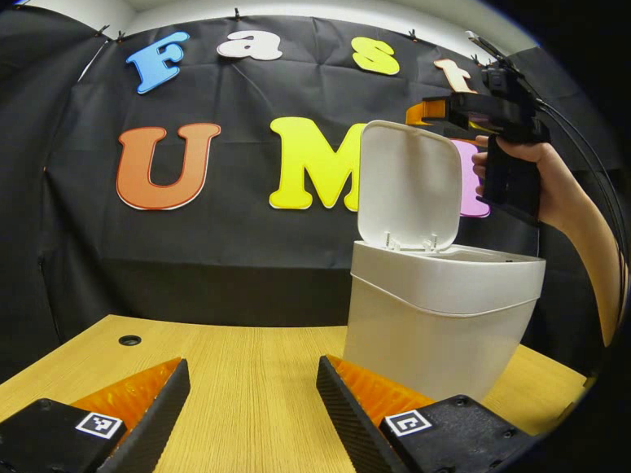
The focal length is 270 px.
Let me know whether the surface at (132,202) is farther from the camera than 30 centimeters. Yes.
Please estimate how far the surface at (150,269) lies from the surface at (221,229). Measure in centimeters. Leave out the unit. 21.5
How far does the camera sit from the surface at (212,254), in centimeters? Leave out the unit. 58.0
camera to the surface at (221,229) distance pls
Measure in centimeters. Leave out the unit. 58.9
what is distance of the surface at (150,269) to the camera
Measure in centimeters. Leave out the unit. 53.5
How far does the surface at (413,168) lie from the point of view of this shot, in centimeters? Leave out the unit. 34.3
